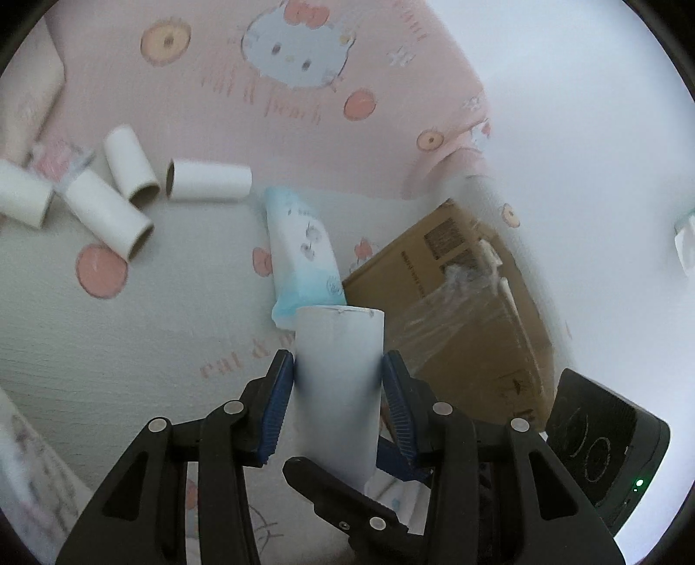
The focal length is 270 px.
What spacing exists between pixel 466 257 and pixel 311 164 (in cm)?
33.2

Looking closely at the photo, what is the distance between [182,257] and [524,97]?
34.63 inches

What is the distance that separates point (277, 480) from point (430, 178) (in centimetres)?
62.5

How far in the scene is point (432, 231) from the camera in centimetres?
24.4

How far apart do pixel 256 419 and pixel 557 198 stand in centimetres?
73.8

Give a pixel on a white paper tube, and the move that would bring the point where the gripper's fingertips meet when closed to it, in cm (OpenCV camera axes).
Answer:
[337, 382], offset (-0.2, 0.4, -2.4)

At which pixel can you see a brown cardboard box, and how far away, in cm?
[460, 312], 22.7 cm

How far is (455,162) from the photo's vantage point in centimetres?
52.0

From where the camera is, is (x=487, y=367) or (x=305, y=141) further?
(x=305, y=141)

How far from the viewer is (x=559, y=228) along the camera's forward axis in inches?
18.87

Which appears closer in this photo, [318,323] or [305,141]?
[318,323]

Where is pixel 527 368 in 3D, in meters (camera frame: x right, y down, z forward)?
(0.162, 0.070, 0.187)

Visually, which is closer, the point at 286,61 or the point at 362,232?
the point at 286,61

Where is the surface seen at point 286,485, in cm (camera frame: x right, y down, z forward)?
(-5.2, 18.3, 19.6)

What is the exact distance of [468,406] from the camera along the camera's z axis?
228 millimetres

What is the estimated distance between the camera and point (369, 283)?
0.304 meters

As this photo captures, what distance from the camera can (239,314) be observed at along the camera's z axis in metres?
0.252

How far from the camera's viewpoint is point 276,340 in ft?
0.876

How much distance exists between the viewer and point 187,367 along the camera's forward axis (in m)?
0.194
